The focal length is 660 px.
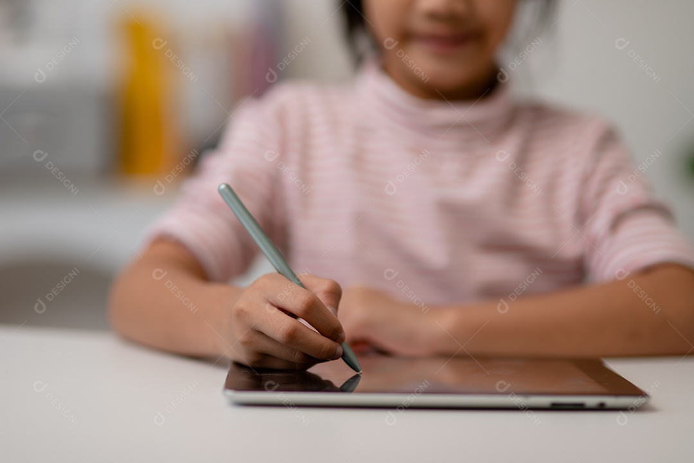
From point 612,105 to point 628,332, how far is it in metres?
1.01

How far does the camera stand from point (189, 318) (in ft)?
1.88

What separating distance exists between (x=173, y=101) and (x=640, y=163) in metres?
1.03

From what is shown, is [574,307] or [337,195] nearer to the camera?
[574,307]

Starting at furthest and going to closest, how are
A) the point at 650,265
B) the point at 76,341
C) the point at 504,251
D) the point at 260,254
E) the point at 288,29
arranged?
the point at 288,29 → the point at 260,254 → the point at 504,251 → the point at 650,265 → the point at 76,341

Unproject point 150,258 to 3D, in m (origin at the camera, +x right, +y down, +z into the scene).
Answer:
(-0.21, 0.03, 0.70)

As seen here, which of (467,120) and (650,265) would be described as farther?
(467,120)

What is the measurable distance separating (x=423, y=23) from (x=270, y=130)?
0.79ft

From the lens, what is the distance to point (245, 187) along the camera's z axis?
0.81 meters

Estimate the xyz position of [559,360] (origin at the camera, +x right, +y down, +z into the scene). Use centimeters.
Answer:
(17, 10, 52)

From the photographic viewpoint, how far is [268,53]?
1464 mm

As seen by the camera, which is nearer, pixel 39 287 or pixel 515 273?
pixel 515 273

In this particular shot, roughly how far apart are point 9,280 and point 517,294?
0.98 metres

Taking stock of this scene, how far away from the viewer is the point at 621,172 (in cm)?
84

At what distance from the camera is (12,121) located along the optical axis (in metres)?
1.44

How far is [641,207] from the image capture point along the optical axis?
2.60 ft

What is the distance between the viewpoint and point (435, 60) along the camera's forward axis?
2.77 feet

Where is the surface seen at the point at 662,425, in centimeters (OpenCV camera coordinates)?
(18, 11, 38)

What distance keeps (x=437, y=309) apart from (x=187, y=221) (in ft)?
1.02

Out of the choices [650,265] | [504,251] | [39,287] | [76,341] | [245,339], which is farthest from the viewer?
[39,287]

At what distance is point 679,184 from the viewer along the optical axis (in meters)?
1.46

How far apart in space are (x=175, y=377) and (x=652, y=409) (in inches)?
12.7

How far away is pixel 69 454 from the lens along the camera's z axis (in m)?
0.32
